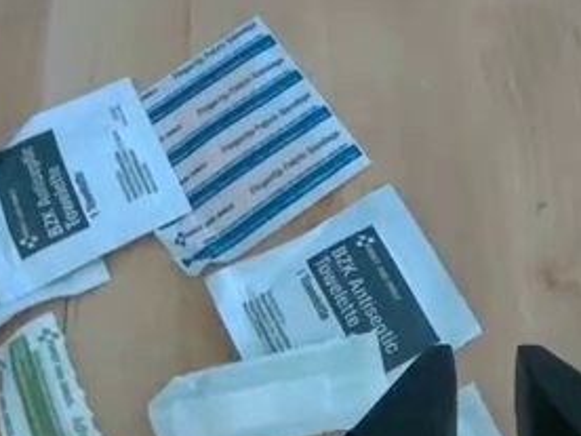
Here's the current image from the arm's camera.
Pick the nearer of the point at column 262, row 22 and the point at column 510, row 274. The point at column 510, row 274.
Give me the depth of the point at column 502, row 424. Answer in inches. 6.2 inches.
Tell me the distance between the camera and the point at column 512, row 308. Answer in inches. 6.6 inches.
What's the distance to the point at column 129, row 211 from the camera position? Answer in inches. 8.0 inches.
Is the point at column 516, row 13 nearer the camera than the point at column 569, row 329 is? No.
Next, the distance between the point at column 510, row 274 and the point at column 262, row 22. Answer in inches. 4.3 inches.
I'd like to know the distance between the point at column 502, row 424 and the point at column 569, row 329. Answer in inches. 1.1 inches.
